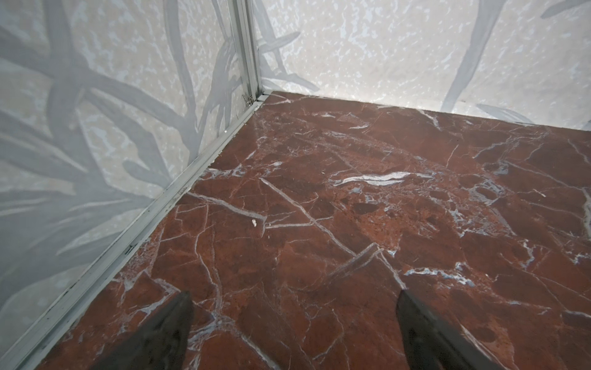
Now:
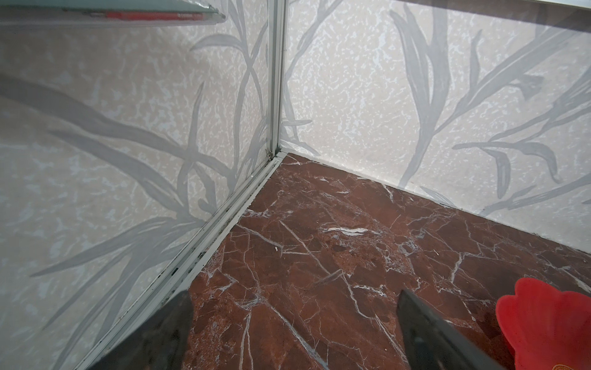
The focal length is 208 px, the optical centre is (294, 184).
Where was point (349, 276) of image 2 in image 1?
[392, 253]
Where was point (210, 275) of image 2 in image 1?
[128, 285]
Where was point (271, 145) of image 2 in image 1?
[249, 88]
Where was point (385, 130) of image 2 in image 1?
[418, 15]
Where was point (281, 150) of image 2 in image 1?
[264, 93]
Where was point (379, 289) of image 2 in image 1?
[457, 271]
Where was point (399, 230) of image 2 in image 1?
[462, 167]
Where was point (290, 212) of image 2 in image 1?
[277, 164]
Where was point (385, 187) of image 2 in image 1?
[423, 112]
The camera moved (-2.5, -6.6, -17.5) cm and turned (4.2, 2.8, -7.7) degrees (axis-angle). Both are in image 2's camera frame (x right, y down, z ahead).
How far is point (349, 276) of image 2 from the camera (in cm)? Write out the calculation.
Match in image 1: (392, 253)
Lens distortion: small, but non-square pixels can throw off triangulation
Estimated depth: about 36.8 cm
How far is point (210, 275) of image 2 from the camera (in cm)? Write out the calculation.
Match in image 1: (128, 285)
Lens distortion: small, but non-square pixels can throw off triangulation
Estimated depth: about 34.3 cm
